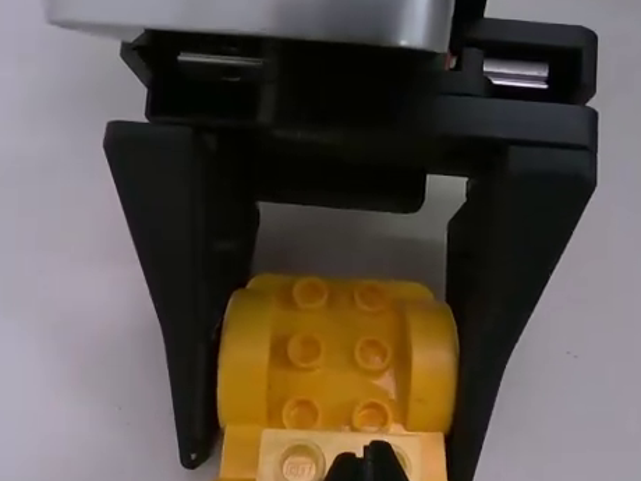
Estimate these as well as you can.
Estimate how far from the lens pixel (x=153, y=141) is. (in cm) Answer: 10.7
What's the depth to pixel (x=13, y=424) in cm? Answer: 14.2
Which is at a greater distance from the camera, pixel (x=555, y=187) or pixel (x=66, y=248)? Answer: pixel (x=66, y=248)
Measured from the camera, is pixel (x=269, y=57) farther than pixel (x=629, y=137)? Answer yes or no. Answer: No.
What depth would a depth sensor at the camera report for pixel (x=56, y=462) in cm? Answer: 13.7
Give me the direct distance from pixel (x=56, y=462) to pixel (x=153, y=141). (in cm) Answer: 8.7
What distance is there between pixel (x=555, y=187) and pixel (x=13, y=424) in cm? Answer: 14.2
